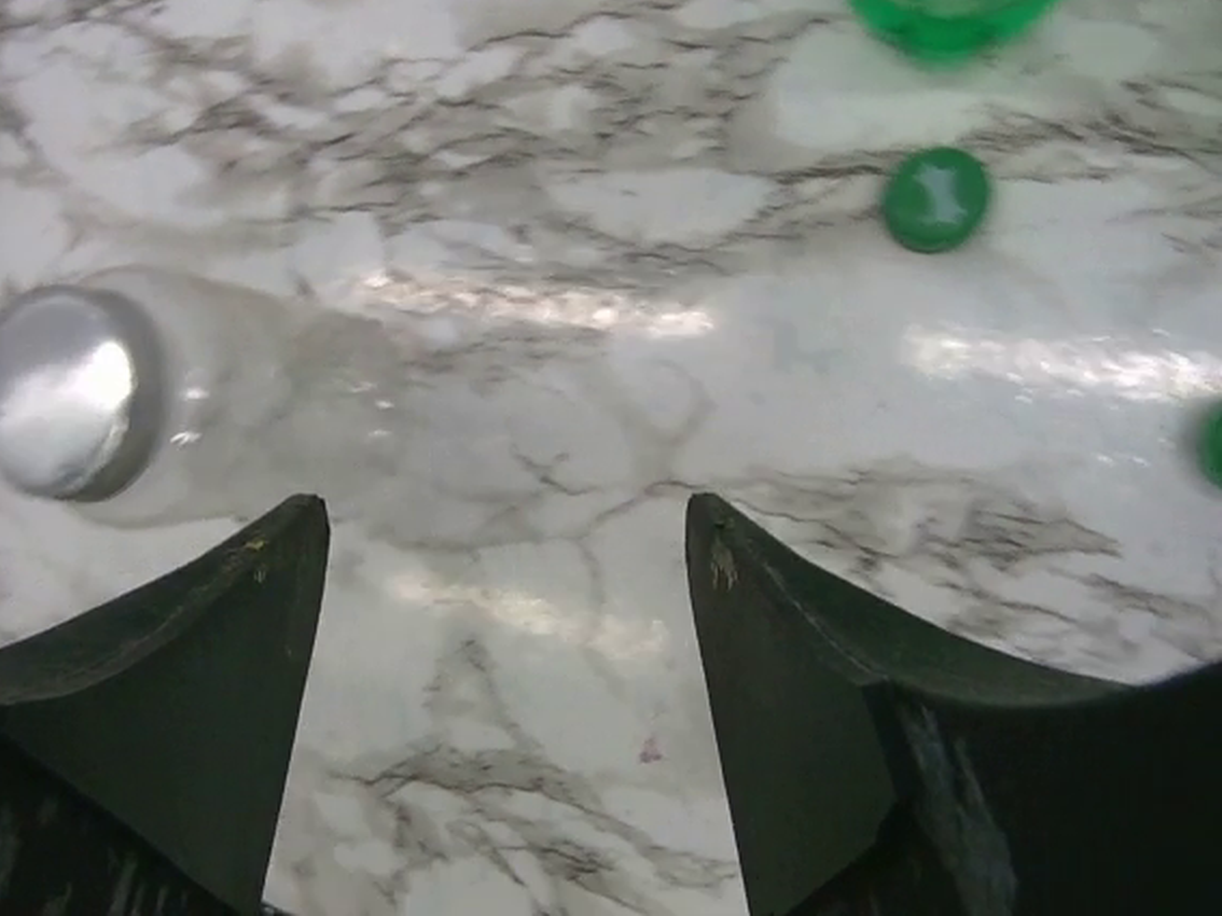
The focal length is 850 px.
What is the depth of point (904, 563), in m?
0.256
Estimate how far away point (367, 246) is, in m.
0.320
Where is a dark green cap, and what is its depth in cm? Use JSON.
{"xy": [936, 195], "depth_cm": 24.2}
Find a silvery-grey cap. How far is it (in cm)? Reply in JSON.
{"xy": [70, 365], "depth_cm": 20.0}
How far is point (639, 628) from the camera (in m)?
0.283
